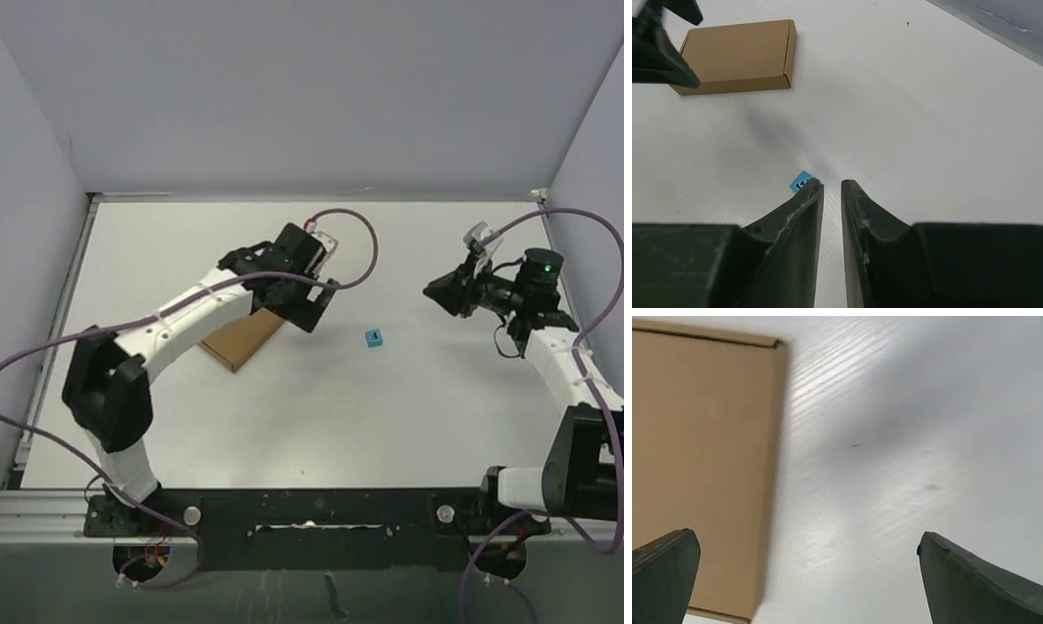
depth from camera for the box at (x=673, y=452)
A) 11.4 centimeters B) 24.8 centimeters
B) 24.8 centimeters
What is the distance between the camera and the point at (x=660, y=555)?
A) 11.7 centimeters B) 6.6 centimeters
A) 11.7 centimeters
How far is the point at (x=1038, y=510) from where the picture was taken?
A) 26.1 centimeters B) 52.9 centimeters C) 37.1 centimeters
A) 26.1 centimeters
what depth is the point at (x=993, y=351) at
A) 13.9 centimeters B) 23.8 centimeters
B) 23.8 centimeters
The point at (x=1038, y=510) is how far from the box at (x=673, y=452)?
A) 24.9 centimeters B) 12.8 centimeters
A) 24.9 centimeters
